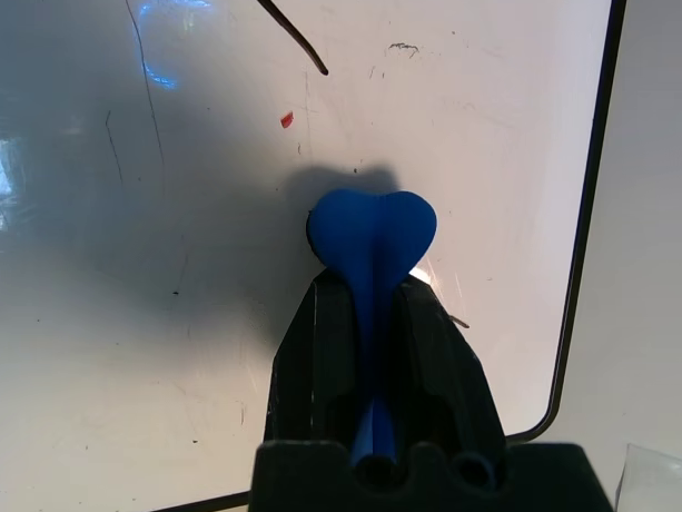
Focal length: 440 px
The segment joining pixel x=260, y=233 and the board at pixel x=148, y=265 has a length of 3.4 centimeters.
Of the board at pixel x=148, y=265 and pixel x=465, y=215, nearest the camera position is the board at pixel x=148, y=265.
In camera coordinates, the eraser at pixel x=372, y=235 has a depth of 11.6 centimeters.
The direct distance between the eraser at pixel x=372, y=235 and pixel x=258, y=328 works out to 5.5 centimeters.
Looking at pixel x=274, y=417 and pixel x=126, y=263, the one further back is pixel x=126, y=263.
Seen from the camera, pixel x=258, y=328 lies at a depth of 14.5 centimeters.
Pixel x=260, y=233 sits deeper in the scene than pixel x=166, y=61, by 2.4 centimeters.
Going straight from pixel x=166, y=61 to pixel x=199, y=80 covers 0.9 centimeters.
